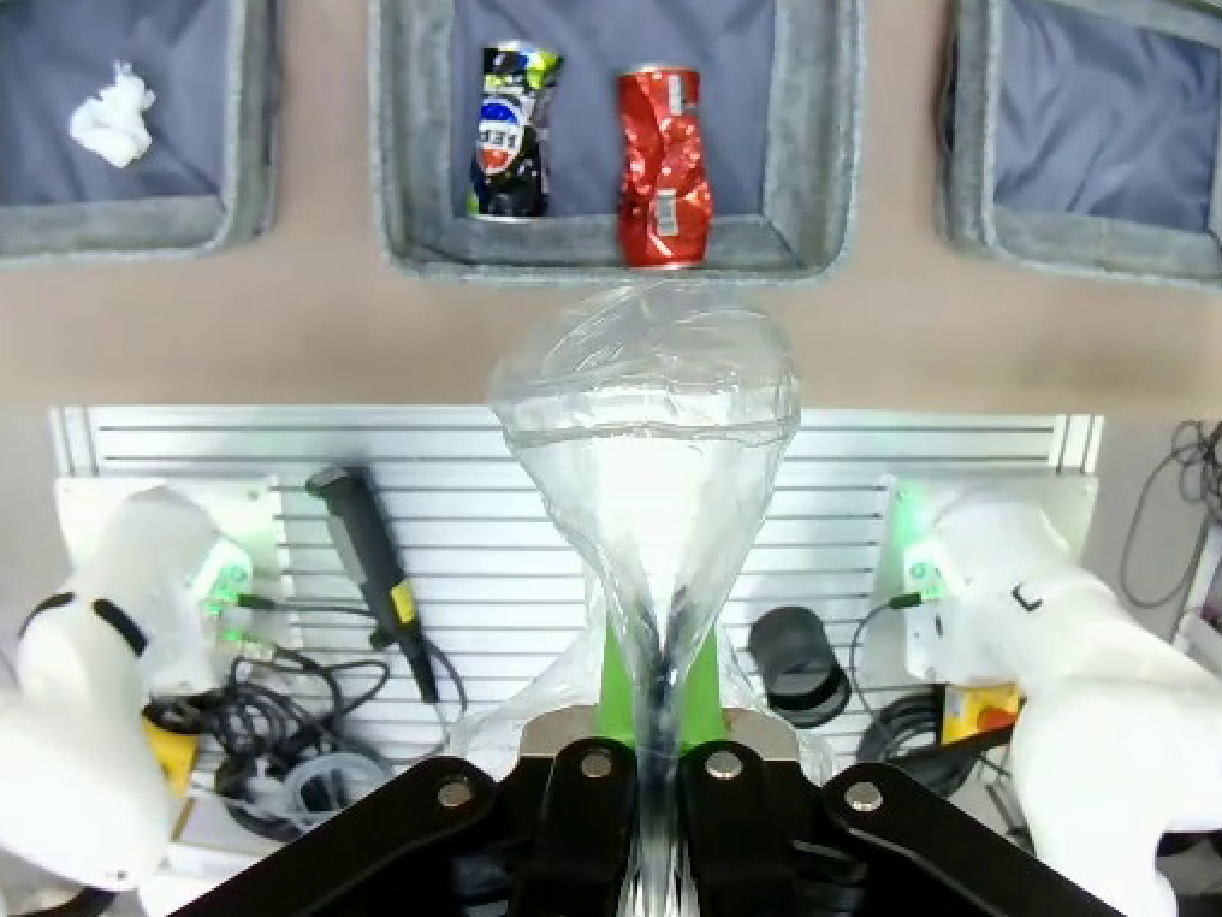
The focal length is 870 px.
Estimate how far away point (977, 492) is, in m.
0.801
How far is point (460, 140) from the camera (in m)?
0.539
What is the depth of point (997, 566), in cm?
72.7
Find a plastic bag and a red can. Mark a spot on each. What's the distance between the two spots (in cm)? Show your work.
Plastic bag: pixel (638, 463), depth ≈ 13.5 cm
Red can: pixel (665, 198), depth ≈ 51.7 cm
Gap in the image plane ≈ 15.5 cm
Depth gap = 51.7 − 13.5 = 38.2 cm
Total distance = √(gap in the image plane² + depth gap²) = √(15.5² + 38.2²) = 41.2 cm
